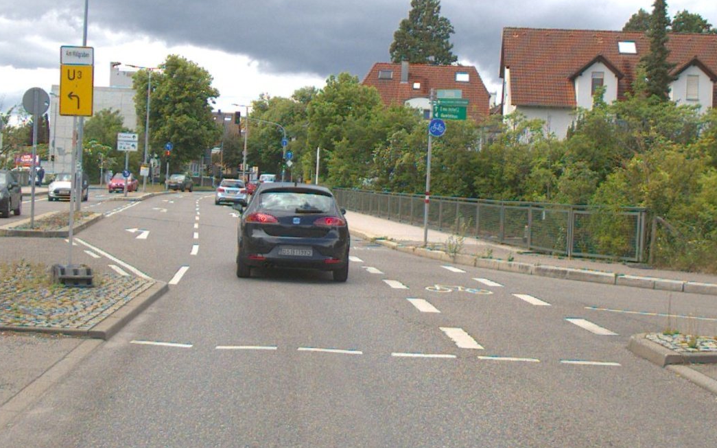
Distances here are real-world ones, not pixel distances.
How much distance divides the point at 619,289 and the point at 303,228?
18.9 feet

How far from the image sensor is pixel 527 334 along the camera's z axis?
11.7 m

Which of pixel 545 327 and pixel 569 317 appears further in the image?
pixel 569 317

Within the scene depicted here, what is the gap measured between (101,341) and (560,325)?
5.50 m

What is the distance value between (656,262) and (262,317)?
12357 millimetres

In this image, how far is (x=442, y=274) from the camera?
2017 cm

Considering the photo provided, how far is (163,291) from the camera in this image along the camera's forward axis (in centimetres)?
1380

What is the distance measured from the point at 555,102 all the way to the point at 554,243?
41733 millimetres

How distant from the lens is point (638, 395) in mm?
8560

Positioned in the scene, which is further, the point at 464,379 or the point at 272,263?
the point at 272,263

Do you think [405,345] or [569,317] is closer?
[405,345]

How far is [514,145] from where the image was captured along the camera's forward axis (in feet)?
192

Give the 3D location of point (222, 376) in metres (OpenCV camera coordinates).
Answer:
(-1.05, 1.12, 8.59)

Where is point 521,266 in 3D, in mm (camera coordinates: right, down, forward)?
(3111, 775, 21406)

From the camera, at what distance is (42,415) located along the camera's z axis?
6.91 m

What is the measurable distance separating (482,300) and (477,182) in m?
44.1

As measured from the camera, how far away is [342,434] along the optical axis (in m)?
6.83

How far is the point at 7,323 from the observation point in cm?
1007

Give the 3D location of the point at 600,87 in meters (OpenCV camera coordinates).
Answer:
(14.46, -7.78, 66.47)

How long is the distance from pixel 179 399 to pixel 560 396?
279 centimetres

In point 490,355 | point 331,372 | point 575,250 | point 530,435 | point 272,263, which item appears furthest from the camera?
point 575,250

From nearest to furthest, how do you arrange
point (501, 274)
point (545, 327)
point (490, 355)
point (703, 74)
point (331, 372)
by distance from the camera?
point (331, 372), point (490, 355), point (545, 327), point (501, 274), point (703, 74)

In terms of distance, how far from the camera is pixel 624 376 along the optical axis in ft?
30.7
